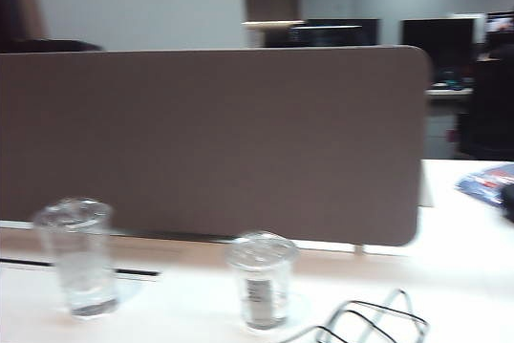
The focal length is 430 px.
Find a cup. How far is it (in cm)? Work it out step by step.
Pixel: (73, 226)
Opposite edges: (71, 197), (79, 317)
Size in pixels = sqrt((79 - 71)**2 + (317 - 197)**2) = 120 px
Actual size ~ 16.6 cm
Distance = focal length * actual size / size in pixels = 430 * 16.6 / 120 = 59.5 cm
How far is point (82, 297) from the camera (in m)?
0.589
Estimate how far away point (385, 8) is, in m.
3.890
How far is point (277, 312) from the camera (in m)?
0.558
